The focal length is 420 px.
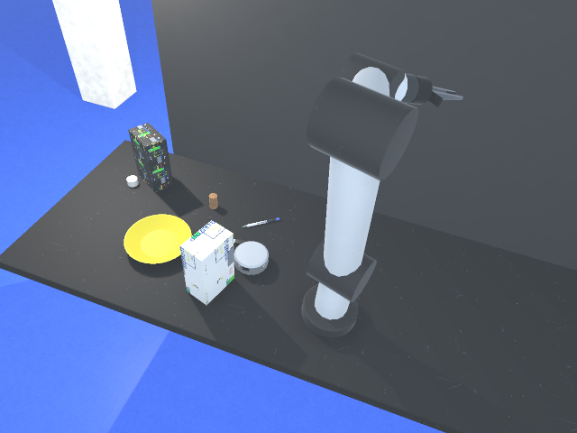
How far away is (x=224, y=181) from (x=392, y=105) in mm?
829

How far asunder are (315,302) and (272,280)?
0.462 ft

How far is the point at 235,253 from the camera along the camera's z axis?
1023mm

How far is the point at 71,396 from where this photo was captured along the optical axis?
1589 mm

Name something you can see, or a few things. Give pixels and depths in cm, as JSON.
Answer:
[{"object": "plate", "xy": [156, 238], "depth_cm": 107.4}, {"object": "can", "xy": [251, 257], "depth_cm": 101.8}, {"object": "box", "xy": [151, 156], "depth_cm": 111.3}]

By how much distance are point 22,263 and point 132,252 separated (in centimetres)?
25.4

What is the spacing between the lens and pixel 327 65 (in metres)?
1.250

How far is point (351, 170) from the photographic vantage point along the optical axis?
1.792ft

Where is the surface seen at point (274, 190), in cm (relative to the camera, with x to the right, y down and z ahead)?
(-4.2, -7.7, 124.3)

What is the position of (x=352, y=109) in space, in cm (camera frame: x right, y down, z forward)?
(7.5, -12.5, 48.9)

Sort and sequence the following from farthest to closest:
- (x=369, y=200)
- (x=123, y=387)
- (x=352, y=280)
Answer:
(x=123, y=387) > (x=352, y=280) > (x=369, y=200)

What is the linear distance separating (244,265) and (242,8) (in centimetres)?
75.8

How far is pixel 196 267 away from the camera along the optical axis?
2.855 ft

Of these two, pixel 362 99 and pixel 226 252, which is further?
pixel 226 252

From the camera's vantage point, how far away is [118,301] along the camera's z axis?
3.096ft

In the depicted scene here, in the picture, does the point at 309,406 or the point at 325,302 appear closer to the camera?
the point at 325,302

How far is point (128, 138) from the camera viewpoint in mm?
2719

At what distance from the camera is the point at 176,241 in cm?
107.3
